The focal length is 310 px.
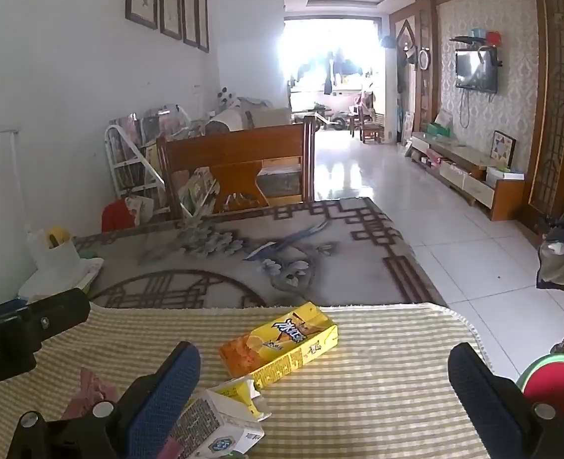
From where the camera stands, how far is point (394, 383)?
288mm

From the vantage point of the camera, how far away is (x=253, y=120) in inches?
130.05

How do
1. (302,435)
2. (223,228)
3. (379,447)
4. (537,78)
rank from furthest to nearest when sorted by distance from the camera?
(537,78) > (223,228) > (302,435) > (379,447)

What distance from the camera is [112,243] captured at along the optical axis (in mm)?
707

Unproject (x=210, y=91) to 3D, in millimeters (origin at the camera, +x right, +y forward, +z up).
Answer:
(-802, 3001, 1484)

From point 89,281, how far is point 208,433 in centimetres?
46.0

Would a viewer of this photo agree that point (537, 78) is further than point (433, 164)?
No

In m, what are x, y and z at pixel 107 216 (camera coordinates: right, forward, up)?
(-0.664, 1.023, 0.064)

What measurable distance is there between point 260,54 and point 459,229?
2.905 metres

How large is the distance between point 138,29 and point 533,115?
9.474 ft

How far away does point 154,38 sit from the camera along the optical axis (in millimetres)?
1444

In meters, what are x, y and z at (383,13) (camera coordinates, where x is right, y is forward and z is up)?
(1.585, 4.168, 3.853)

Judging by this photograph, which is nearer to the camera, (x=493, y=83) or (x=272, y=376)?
(x=272, y=376)

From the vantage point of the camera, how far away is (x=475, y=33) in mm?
2132

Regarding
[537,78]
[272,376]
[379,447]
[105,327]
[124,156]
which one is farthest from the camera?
[537,78]

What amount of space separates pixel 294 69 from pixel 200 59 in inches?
111.43

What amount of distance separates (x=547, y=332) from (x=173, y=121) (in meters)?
2.386

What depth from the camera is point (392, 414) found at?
25.3 cm

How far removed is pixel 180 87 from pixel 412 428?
93.03 inches

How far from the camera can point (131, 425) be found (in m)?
0.062

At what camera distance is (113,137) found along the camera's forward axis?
1036 millimetres

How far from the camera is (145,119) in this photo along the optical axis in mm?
1274

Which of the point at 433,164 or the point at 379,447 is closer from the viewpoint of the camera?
the point at 379,447
